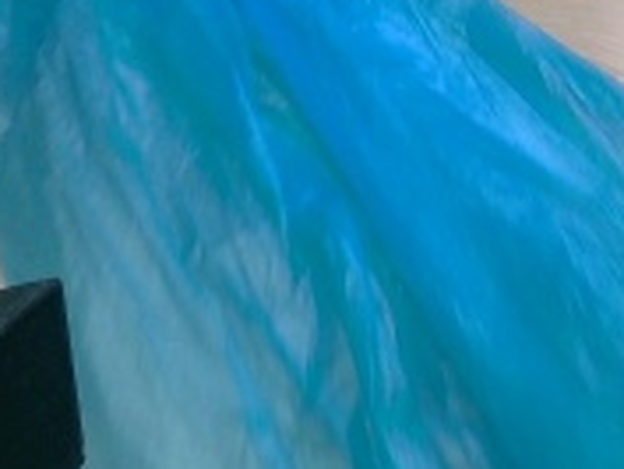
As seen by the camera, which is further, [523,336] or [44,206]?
[44,206]

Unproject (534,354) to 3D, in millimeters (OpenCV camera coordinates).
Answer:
(50, 27, 167)

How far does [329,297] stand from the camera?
18.4 cm

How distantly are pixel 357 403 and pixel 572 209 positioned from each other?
7.2 cm

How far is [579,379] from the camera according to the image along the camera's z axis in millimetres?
162

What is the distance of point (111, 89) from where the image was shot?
0.24 meters

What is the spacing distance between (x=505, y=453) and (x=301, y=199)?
82 millimetres

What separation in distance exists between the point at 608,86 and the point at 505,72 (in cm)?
3.0

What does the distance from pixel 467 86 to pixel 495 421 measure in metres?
0.09

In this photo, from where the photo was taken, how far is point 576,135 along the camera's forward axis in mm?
199

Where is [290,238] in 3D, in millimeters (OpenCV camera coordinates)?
(-5, 1, 195)

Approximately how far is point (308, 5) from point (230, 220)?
0.242 feet

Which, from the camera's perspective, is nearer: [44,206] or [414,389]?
[414,389]

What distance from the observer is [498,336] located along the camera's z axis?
170 millimetres

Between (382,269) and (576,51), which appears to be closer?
(382,269)

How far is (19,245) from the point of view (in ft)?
0.72

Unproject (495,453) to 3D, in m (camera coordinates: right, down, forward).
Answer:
(0.039, 0.046, 0.158)

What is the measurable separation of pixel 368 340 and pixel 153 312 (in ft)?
0.19

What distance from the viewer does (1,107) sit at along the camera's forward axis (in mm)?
254

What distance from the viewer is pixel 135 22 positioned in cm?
24.9

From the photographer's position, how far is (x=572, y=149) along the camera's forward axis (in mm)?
196
